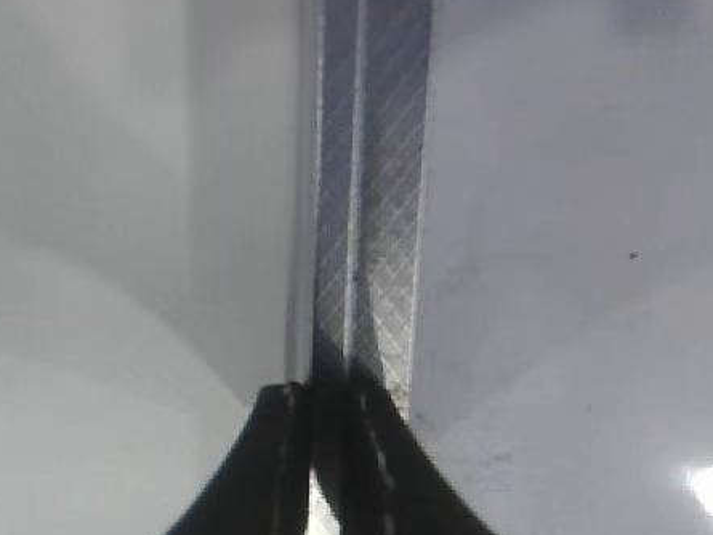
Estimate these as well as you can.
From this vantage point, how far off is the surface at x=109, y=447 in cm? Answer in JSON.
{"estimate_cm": 12}

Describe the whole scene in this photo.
This is a blurry close-up of pale grey and whitish surfaces, divided by a darker upright strip with fine diagonal lines and a bright ridge. Dark gripper fingers reach in from the bottom, and there is a bright glare near the lower right corner.

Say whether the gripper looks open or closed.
The gripper looks closed or nearly closed, though its dark fingertips are blurry.

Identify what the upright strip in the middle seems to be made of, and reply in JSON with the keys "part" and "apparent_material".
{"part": "upright strip in the middle", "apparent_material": "possibly metal or shiny plastic"}

